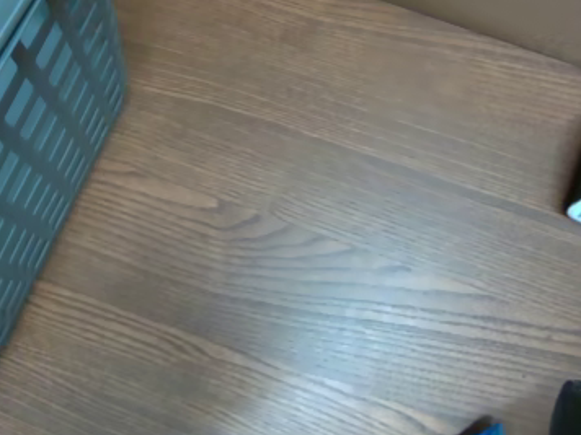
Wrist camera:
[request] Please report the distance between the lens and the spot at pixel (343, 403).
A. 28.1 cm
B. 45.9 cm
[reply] B.
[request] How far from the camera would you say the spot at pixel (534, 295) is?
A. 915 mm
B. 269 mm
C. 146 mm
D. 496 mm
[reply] D.
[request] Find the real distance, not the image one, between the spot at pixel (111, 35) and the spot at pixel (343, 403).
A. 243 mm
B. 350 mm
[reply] B.
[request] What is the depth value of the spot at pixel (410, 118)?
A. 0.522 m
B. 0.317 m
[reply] A.
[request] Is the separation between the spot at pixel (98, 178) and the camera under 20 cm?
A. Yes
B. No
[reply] B.
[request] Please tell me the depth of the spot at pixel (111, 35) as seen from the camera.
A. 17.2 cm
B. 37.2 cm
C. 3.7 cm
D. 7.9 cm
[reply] B.
